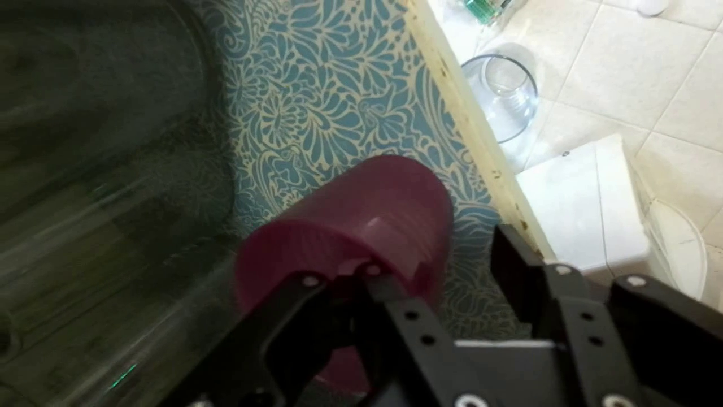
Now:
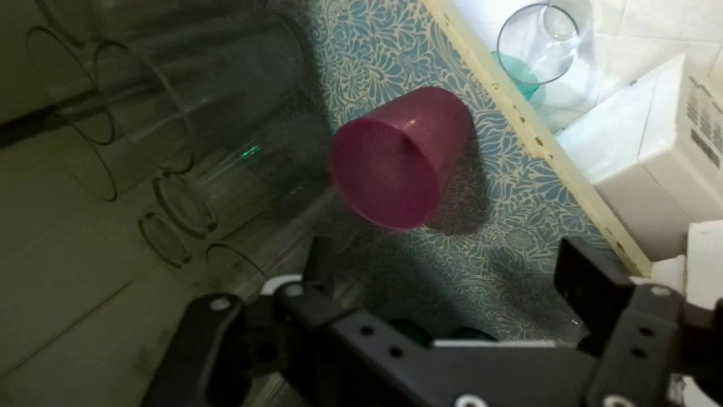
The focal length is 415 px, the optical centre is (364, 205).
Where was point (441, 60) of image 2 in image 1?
[423, 123]
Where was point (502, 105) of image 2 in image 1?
[501, 202]
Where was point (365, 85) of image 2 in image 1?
[298, 130]
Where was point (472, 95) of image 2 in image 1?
[460, 179]
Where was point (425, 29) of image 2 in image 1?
[407, 74]
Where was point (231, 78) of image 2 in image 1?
[60, 92]
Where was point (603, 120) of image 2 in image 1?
[539, 190]
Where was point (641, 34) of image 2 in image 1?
[580, 106]
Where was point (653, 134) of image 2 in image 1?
[617, 231]
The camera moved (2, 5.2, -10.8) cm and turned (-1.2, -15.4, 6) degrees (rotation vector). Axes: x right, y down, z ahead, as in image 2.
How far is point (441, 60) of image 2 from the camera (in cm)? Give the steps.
Match in image 1: (423, 123)
Lens distortion: small
With the camera's turn undone = (423, 123) rotated by (1.2, 15.4, -6) degrees = (534, 95)
Shift in x = 534 − 441 = 93 px
Pixels from centre = 534 − 364 = 170 px
Depth = (focal length × move right − pixels from centre × move ahead) / shift = (415 × 2 − 170 × (-10.8)) / 93 = (830 − (-1836)) / 93 = 2666 / 93 = 28.7 cm
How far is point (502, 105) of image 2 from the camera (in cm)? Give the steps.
Match in image 1: (501, 202)
Lens distortion: small
With the camera's turn undone = (501, 202) rotated by (1.2, 15.4, -6) degrees = (639, 169)
Shift in x = 639 − 502 = 137 px
Pixels from centre = 639 − 364 = 275 px
Depth = (focal length × move right − pixels from centre × move ahead) / shift = (415 × 2 − 275 × (-10.8)) / 137 = (830 − (-2970)) / 137 = 3800 / 137 = 27.7 cm
